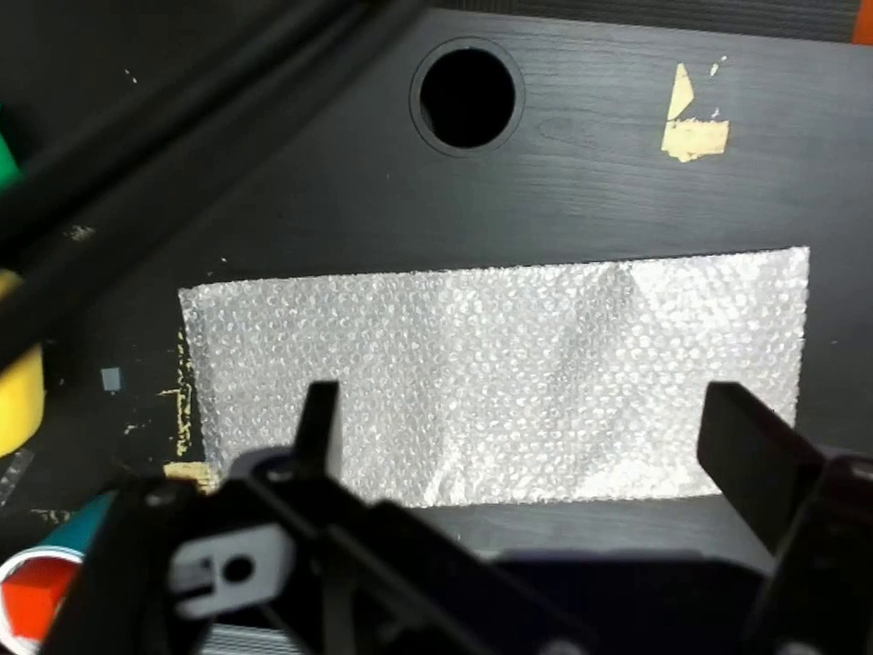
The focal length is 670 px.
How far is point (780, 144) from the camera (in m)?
0.528
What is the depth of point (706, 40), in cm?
50.9
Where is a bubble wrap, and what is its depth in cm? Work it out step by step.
Pixel: (396, 363)
Opposite edges: (200, 405), (799, 368)
Apparent size = √((799 − 200)² + (405 − 368)²) = 600 px
Physical size ≈ 51.9 cm
Distance from the camera = focal length × physical size ÷ apparent size = 670 × 51.9 ÷ 600 = 58.0 cm
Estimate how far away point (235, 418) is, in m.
0.583
